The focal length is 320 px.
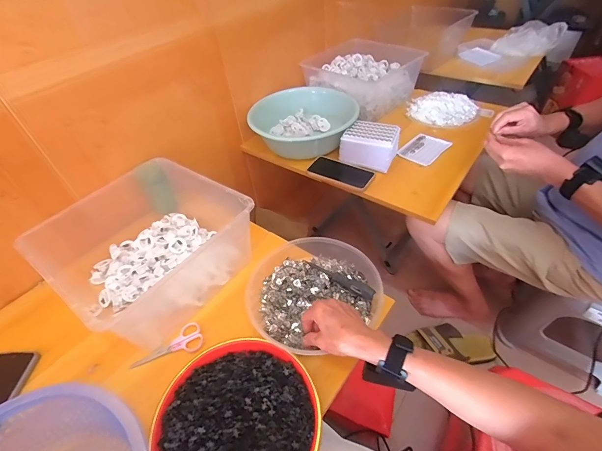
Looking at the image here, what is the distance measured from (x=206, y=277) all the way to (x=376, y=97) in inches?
27.13

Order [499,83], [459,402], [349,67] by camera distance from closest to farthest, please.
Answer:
1. [459,402]
2. [349,67]
3. [499,83]

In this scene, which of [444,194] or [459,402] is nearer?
[459,402]

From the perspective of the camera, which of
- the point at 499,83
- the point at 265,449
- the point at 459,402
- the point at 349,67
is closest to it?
the point at 459,402

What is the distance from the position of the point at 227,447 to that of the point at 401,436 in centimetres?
67.7

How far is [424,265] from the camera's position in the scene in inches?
43.78

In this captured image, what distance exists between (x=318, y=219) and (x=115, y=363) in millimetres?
866

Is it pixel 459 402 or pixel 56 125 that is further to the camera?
pixel 56 125

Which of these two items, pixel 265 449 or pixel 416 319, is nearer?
pixel 265 449

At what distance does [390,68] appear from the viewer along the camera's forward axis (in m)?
1.037

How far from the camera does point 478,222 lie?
2.404 feet

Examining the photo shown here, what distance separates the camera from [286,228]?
1.116m

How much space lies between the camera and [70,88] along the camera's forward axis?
57.5 cm

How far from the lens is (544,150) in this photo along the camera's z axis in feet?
2.038

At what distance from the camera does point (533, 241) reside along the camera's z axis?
69.8 centimetres

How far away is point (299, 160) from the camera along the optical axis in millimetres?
893

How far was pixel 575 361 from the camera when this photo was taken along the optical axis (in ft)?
2.784

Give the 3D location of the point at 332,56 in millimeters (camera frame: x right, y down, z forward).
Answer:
(109, -581, 1084)

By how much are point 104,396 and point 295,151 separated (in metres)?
0.694

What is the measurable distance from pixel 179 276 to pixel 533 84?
1.967 meters

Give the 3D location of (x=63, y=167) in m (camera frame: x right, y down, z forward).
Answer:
(-0.458, -0.112, 0.609)

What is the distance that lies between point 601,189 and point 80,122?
96.9 cm

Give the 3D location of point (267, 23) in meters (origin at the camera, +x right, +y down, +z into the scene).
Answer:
(-0.098, -0.588, 0.919)
